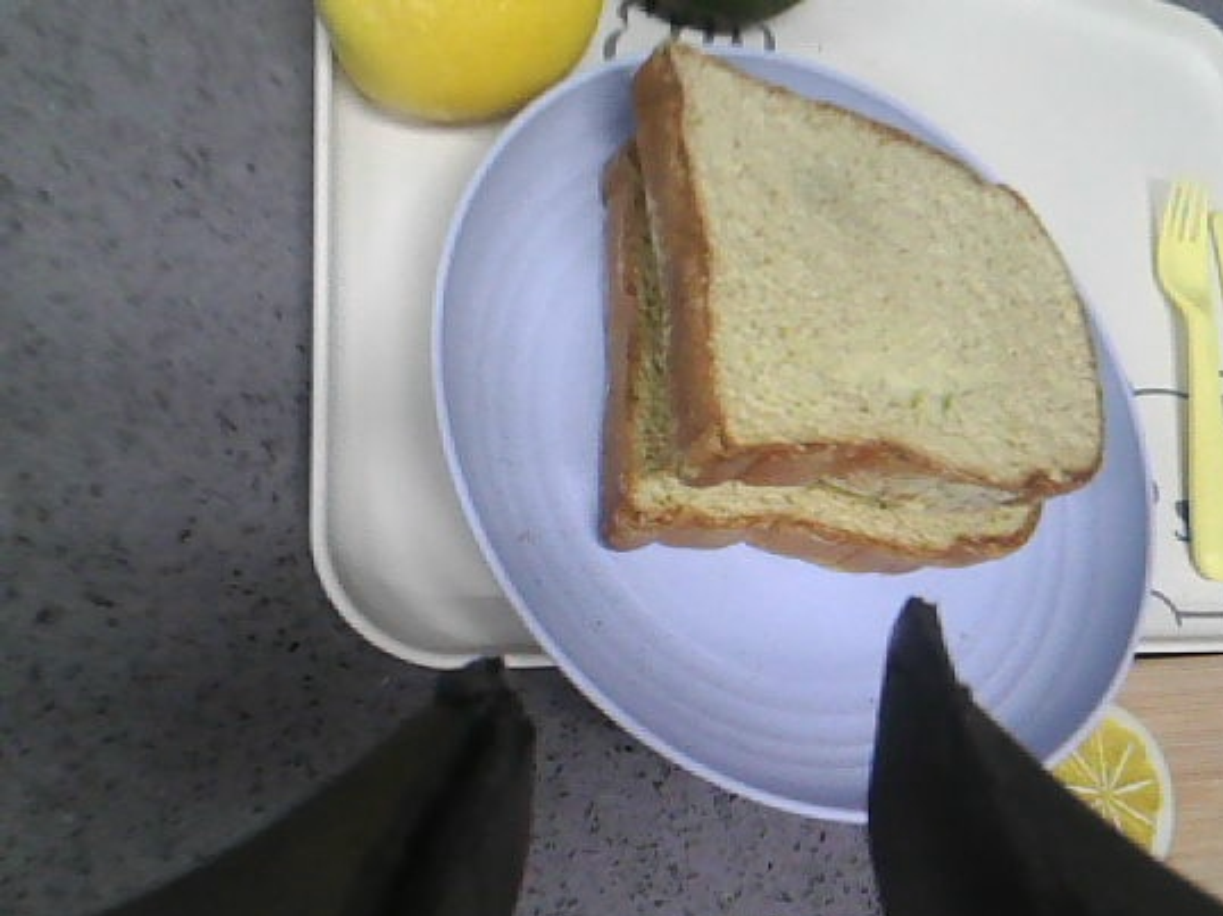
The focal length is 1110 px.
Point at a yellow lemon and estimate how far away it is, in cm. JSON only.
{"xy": [433, 57], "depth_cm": 27.7}
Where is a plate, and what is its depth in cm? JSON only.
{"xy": [735, 658], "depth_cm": 29.7}
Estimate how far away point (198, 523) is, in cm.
26.5
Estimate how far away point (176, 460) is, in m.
0.267
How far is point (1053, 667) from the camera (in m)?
0.324
